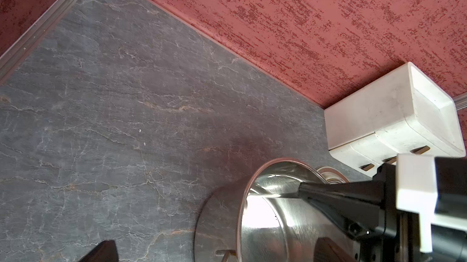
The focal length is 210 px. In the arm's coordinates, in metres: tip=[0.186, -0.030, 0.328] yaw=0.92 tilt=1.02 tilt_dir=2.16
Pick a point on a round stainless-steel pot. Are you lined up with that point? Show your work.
Round stainless-steel pot: at (259, 229)
Going straight down, the gripper lands at: (127, 245)
Gap right in the image ≈ 0.284 m
Gap up in the image ≈ 0.028 m
Image right, in the arm's axes = (cos(yaw), sin(yaw)) = (cos(0.92), sin(0.92)) = (0.606, 0.796)
Image up, in the arm's axes = (-sin(yaw), cos(yaw)) = (-0.796, 0.606)
Move = gap right × image right + gap up × image up = 0.284 × (0.606, 0.796) + 0.028 × (-0.796, 0.606) = (0.150, 0.243) m
Target = tip + move = (0.186, -0.030) + (0.150, 0.243) = (0.336, 0.213) m
Length of the move = √(0.150² + 0.243²) = 0.286 m
Lined up (within 0.02 m)? 0.286 ≥ 0.02, so no
